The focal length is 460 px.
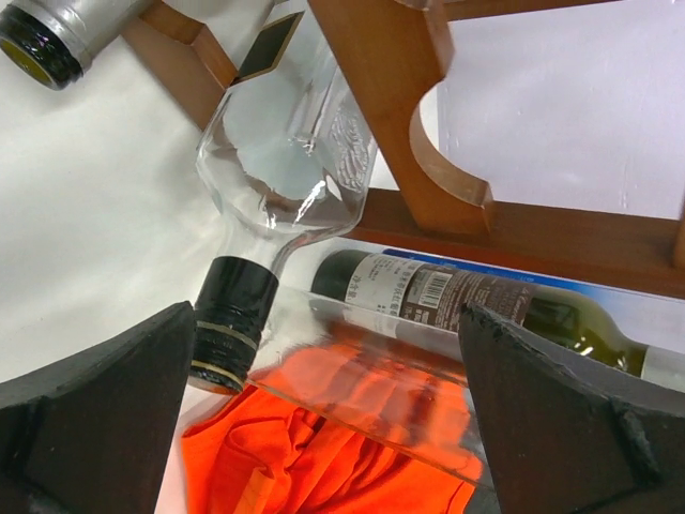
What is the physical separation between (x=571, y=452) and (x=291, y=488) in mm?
293

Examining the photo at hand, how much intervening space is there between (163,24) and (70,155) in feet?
0.234

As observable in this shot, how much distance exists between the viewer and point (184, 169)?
25.3 cm

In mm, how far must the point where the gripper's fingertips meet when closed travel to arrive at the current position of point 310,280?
218

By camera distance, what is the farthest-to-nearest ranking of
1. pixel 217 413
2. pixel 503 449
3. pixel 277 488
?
pixel 277 488 > pixel 217 413 > pixel 503 449

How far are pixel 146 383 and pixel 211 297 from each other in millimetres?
66

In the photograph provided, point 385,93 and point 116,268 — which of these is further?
point 116,268

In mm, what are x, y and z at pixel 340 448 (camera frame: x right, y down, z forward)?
(-1, 143, 345)

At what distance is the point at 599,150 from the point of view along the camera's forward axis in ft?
1.489

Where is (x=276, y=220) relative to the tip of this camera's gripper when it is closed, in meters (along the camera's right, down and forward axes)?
(-0.022, -0.033, 0.046)

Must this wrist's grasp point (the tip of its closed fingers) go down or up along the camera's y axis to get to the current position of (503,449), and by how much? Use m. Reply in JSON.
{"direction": "down", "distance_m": 0.029}

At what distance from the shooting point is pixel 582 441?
0.254 feet

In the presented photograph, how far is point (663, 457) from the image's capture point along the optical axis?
5.9cm

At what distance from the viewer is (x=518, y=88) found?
1.537ft

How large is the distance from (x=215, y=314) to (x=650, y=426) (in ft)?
0.454

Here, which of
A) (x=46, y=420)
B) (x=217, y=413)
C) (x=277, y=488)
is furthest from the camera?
(x=277, y=488)

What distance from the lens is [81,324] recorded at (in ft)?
0.722

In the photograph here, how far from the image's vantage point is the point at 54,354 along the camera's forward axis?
0.695 feet

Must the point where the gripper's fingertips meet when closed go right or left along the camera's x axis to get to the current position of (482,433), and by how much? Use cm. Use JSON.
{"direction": "right", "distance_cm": 4.5}

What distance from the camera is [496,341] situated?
117 mm

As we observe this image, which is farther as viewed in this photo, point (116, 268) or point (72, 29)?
point (116, 268)

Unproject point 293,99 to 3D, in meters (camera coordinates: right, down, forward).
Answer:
(-0.021, -0.068, 0.198)

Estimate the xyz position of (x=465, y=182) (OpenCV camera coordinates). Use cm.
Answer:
(5.5, -3.4, 21.1)

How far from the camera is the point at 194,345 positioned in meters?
0.147

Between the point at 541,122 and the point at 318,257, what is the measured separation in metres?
0.278

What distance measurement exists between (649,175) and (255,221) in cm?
41.1
